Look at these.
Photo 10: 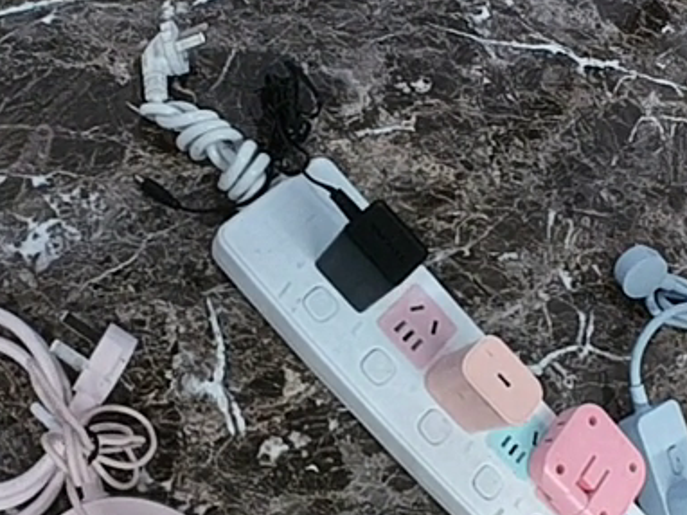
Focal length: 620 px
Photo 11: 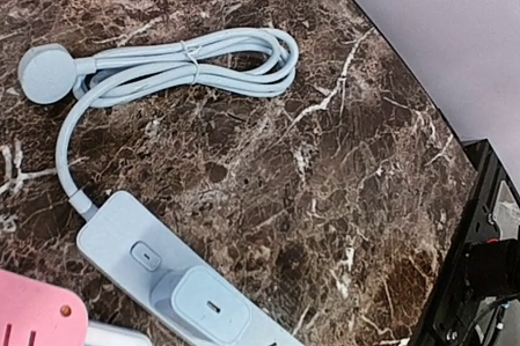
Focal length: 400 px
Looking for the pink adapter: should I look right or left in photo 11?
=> Left
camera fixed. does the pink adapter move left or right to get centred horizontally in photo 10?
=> Left
